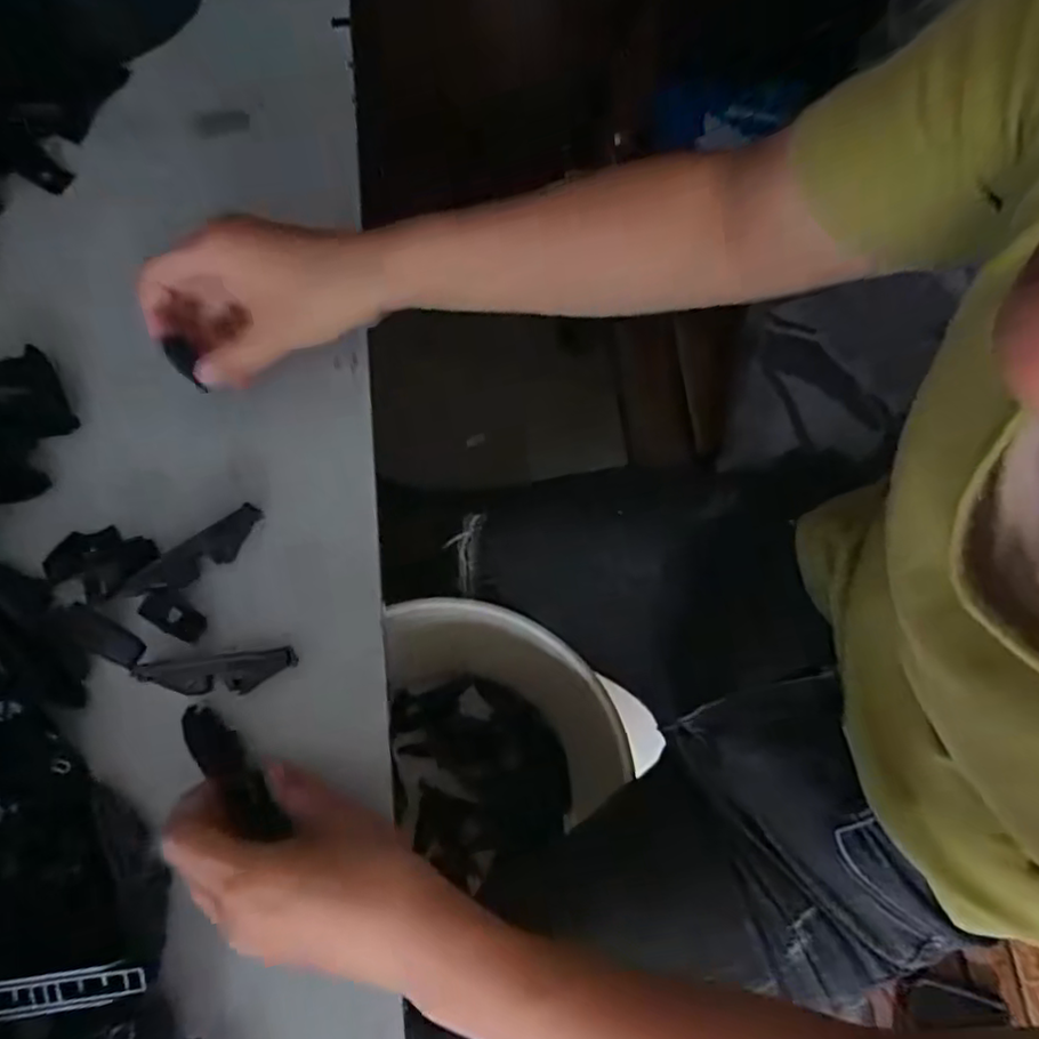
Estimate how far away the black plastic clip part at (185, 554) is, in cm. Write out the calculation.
Edges: (120, 595), (262, 510)
Real span ~ 8.7 cm
Span in the image = sqrt((262 - 120)**2 + (595 - 510)**2) = 165 px
Focal length ~ 720 px
Distance = focal length * real span / span in the image = 720 * 8.7 / 165 = 38.0 cm
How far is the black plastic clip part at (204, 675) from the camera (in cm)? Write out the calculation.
Edges: (130, 674), (298, 661)
Real span ~ 8.5 cm
Span in the image = sqrt((298 - 130)**2 + (674 - 661)**2) = 169 px
Distance = focal length * real span / span in the image = 720 * 8.5 / 169 = 36.2 cm
